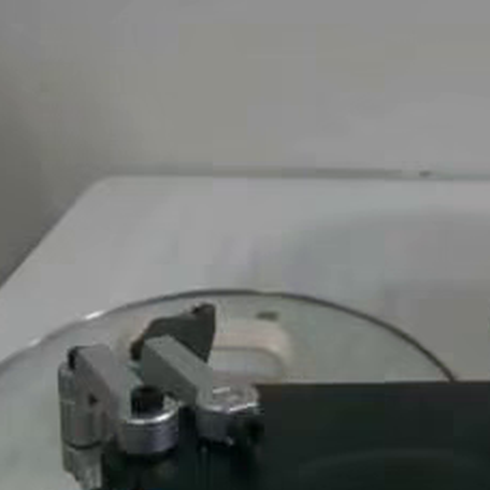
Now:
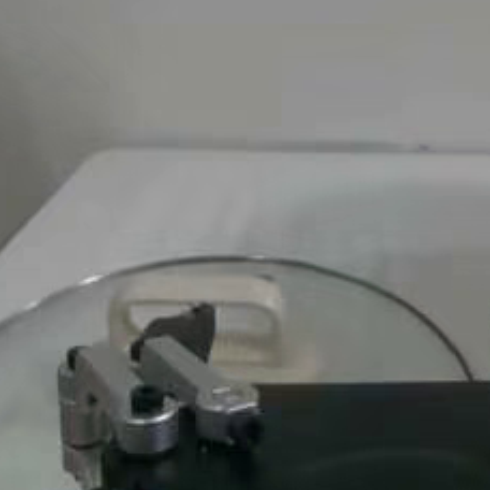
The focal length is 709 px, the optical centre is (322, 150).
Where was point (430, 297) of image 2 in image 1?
[436, 332]
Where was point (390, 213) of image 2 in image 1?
[394, 243]
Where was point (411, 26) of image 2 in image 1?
[414, 53]
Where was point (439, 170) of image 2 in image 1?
[443, 198]
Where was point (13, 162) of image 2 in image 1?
[16, 188]
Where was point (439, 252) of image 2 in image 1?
[444, 284]
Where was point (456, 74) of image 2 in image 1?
[459, 100]
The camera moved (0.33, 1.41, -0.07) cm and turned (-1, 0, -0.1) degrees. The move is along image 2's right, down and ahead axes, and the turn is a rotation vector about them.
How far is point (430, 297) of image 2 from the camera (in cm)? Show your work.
In image 1: (436, 332)
Lens distortion: small
Corrected for the turn = (436, 332) rotated by (1, 0, 0.1) degrees = (435, 319)
Parallax in y = 319 - 297 = 22 px
Pixels from centre = 319 - 150 = 169 px
Depth = (focal length * move down - pixels from centre * move ahead) / parallax = (709 * 1.41 - 169 * (-0.07)) / 22 = (999.69 - (-11.83)) / 22 = 1011.52 / 22 = 46.0 cm
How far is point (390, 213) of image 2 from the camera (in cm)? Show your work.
In image 1: (394, 243)
Lens distortion: small
Corrected for the turn = (394, 243) rotated by (1, 0, 0.1) degrees = (394, 231)
Parallax in y = 231 - 213 = 18 px
Pixels from centre = 231 - 150 = 81 px
Depth = (focal length * move down - pixels from centre * move ahead) / parallax = (709 * 1.41 - 81 * (-0.07)) / 18 = (999.69 - (-5.67)) / 18 = 1005.36 / 18 = 55.9 cm
